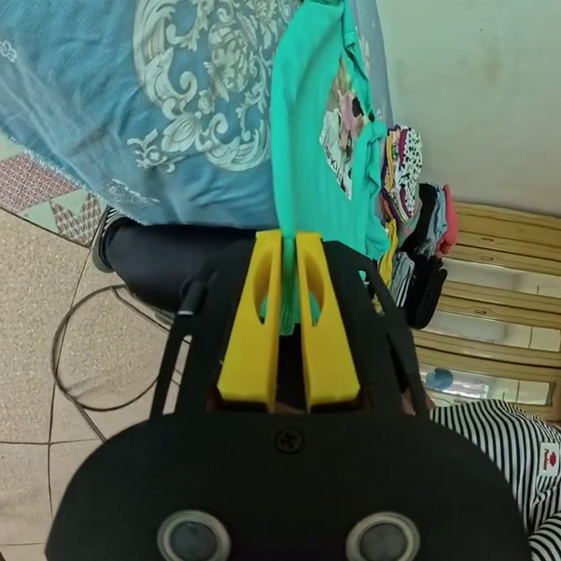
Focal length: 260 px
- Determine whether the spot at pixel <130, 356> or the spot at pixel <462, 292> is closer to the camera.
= spot at pixel <130, 356>
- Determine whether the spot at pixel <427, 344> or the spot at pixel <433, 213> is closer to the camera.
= spot at pixel <433, 213>
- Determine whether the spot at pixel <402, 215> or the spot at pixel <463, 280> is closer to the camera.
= spot at pixel <402, 215>
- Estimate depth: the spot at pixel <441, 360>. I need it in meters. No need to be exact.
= 2.3
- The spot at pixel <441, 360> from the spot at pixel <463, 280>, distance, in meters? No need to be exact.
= 0.8
